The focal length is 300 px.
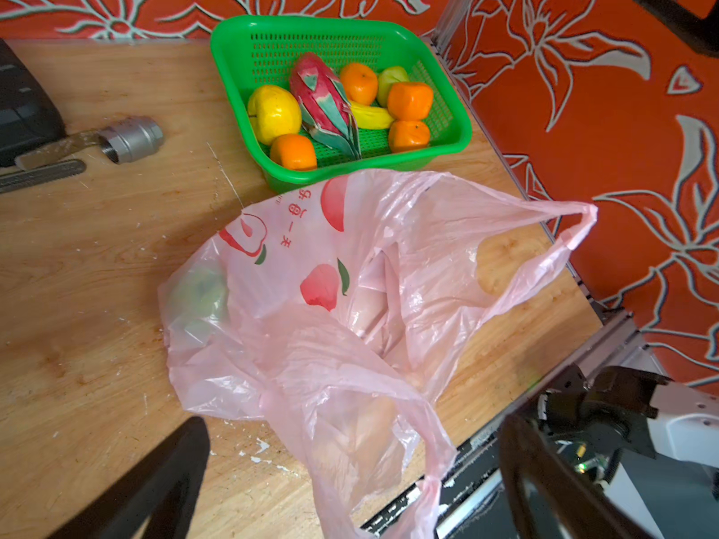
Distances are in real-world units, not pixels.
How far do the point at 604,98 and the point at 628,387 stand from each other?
0.481m

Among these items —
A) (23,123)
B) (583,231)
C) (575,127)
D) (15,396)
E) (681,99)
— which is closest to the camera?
(583,231)

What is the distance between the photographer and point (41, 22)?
0.396 meters

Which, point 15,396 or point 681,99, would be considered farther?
point 681,99

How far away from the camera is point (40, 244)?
0.326 meters

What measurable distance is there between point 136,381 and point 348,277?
0.821 ft

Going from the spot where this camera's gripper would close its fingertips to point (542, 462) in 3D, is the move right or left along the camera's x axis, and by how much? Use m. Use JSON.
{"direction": "right", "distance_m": 0.049}

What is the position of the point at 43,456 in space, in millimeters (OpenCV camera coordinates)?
(-296, 163, 276)

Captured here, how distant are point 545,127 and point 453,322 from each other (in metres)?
0.542

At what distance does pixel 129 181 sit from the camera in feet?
1.253

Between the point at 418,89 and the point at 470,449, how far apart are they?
514 mm

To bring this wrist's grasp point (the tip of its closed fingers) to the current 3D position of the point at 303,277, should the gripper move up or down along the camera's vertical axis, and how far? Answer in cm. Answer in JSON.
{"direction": "up", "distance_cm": 4.1}

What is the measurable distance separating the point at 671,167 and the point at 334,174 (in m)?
0.570

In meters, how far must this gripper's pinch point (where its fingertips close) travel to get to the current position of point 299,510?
0.314

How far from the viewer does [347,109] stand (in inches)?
18.00

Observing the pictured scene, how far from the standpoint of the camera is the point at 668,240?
0.551 meters

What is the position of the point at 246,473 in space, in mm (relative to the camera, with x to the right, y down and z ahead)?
(-122, 205, 327)

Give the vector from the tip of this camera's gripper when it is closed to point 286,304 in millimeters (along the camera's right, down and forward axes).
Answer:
(-73, -14, 215)

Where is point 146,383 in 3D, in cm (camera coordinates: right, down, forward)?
(-23.1, 11.5, 32.1)

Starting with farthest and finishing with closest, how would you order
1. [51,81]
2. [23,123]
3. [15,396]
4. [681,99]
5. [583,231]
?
1. [681,99]
2. [51,81]
3. [23,123]
4. [15,396]
5. [583,231]

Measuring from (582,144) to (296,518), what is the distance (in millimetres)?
755

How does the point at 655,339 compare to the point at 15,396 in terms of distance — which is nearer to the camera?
the point at 15,396

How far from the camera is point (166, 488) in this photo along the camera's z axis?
76mm

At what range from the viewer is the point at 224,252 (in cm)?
31.9

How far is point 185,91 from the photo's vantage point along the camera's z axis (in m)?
0.455

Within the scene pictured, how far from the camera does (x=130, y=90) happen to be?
424mm
